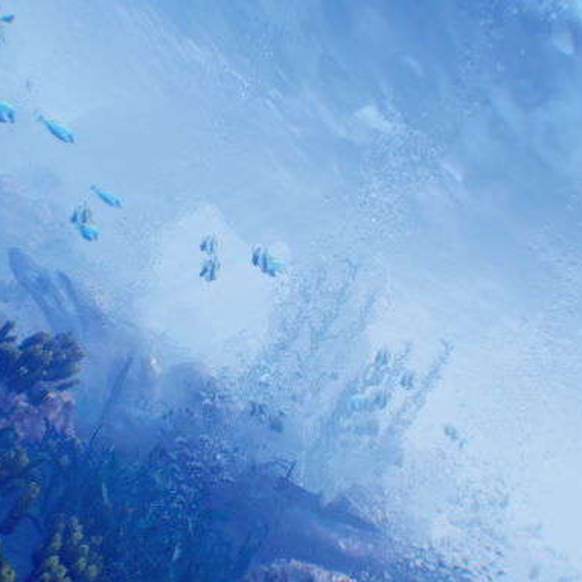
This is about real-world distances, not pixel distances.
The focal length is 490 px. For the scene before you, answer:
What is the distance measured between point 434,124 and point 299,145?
912 centimetres

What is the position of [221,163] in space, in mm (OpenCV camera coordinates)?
(-4585, -8188, 31535)

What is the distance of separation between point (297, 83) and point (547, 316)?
54.3ft

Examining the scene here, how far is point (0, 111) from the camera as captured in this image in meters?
9.06

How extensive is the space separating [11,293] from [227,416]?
7.64m

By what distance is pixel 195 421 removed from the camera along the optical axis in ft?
44.9

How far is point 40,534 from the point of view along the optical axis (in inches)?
222

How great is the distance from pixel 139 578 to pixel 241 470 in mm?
3504

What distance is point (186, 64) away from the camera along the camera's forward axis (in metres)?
23.9

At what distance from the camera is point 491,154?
16.3 metres

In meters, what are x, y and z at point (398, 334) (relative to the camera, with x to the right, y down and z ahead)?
(11.06, 4.62, 51.79)

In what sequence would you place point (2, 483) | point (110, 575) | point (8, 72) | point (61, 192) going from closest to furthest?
point (110, 575), point (2, 483), point (61, 192), point (8, 72)

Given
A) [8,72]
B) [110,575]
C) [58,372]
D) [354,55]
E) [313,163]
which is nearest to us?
[110,575]

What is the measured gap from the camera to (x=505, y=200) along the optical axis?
59.7 feet

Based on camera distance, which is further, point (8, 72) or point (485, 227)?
point (8, 72)

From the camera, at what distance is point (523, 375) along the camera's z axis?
37.2m

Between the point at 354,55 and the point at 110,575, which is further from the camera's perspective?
the point at 354,55

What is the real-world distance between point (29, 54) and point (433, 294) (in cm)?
3796

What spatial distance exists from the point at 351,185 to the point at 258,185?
7.75 meters

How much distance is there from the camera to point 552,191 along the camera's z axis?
1618 centimetres

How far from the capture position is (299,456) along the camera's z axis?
13141mm

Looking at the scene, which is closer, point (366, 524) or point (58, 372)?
point (58, 372)

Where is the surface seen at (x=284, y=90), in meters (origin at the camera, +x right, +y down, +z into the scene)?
(-0.36, -8.29, 20.52)
